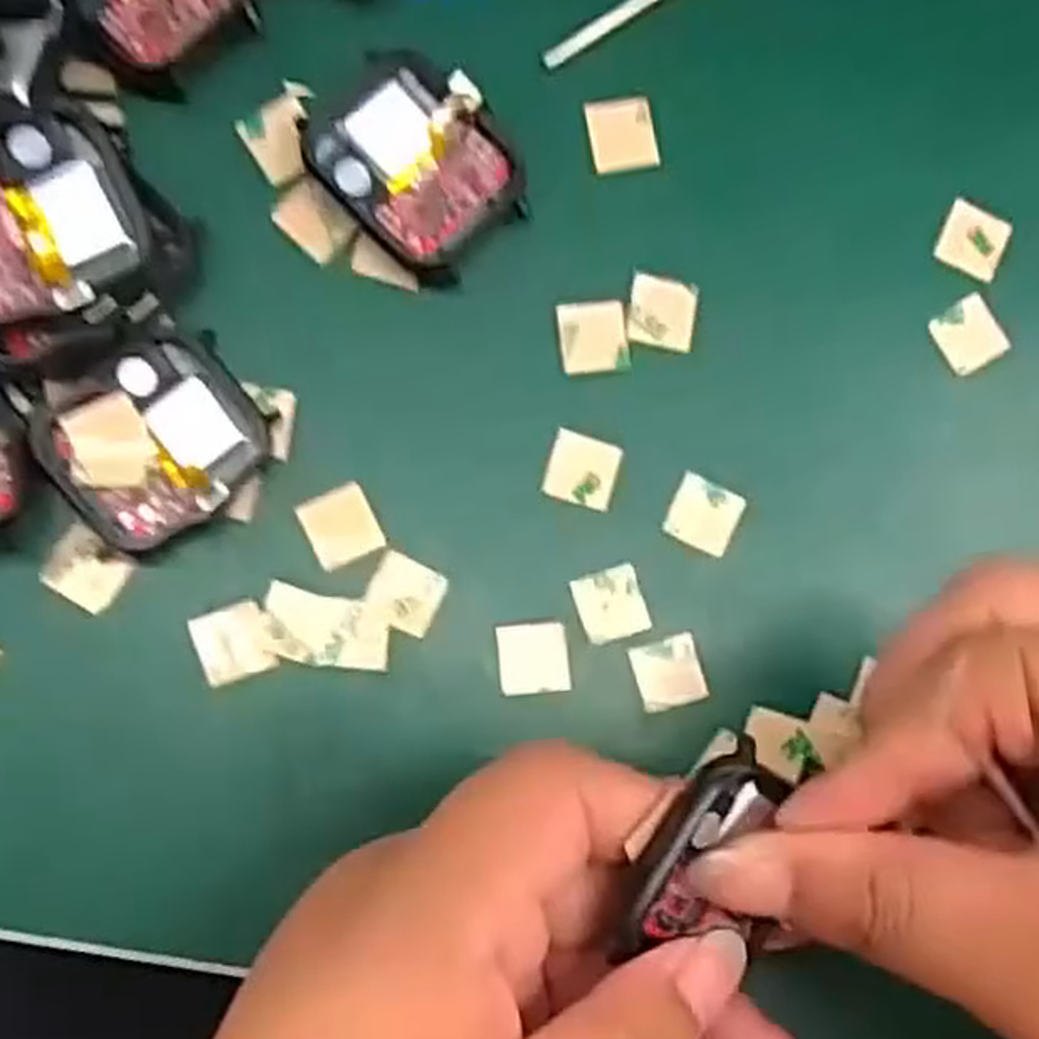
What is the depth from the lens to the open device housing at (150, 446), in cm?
25.6
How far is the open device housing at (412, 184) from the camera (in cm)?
26.4
